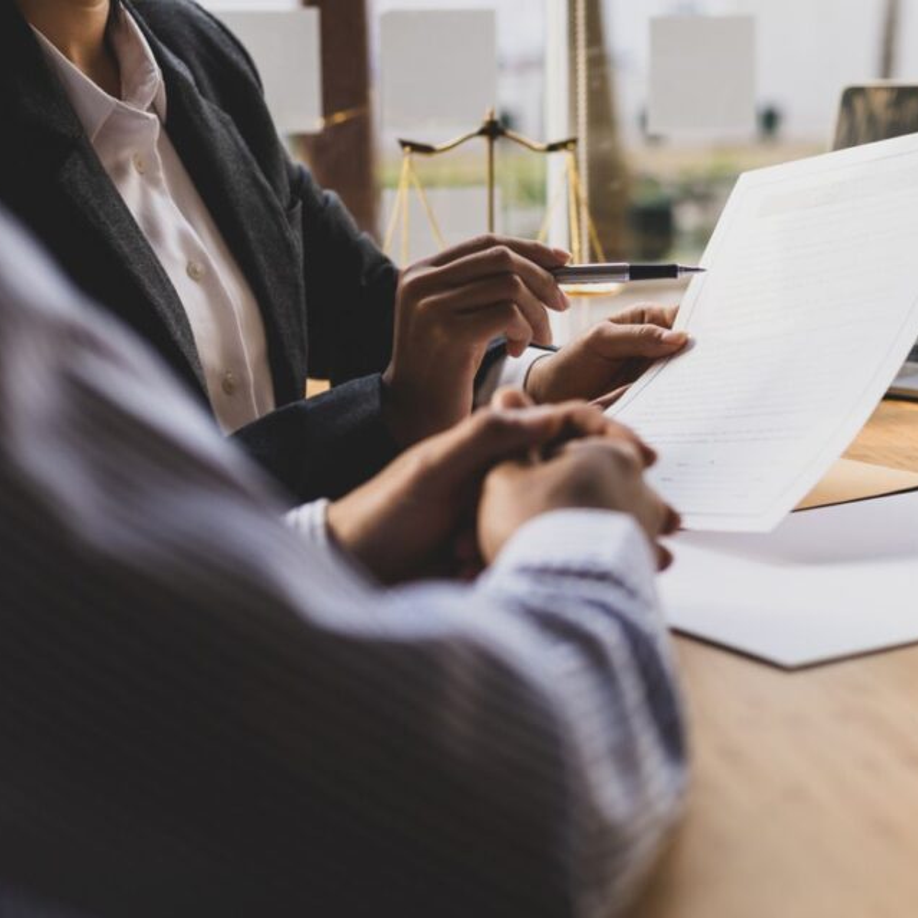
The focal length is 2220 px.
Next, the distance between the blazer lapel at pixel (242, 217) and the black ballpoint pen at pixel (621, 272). 1.1 feet
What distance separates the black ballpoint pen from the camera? 4.8 feet
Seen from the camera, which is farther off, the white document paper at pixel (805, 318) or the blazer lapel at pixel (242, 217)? the blazer lapel
